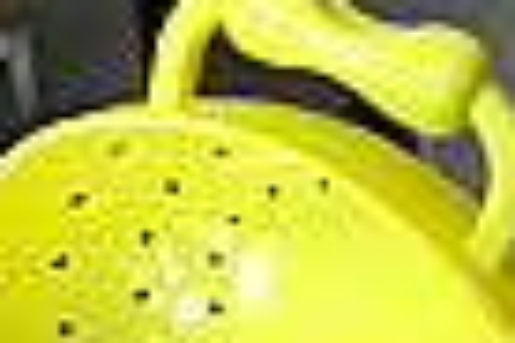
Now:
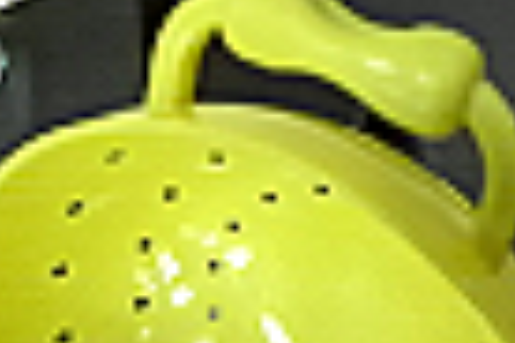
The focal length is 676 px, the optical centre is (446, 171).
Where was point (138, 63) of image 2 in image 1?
[139, 52]
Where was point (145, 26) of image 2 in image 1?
[143, 10]
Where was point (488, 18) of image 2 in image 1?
out of view
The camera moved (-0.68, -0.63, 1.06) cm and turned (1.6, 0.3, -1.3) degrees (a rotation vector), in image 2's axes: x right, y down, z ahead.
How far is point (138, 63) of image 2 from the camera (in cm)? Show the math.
Match in image 1: (139, 52)
Lens distortion: small
Corrected for the turn = (139, 52) rotated by (-1.6, -0.3, 1.3) degrees = (139, 64)
Disparity in x = 139 − 138 = 1 px, too small to triangulate
Depth by eye ≈ 55.3 cm
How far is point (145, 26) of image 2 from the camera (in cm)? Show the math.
Match in image 1: (143, 10)
Lens distortion: small
Corrected for the turn = (143, 10) rotated by (-1.6, -0.3, 1.3) degrees = (144, 23)
Disparity in y = 23 − 26 = -3 px, too small to triangulate
Depth by eye ≈ 56.5 cm
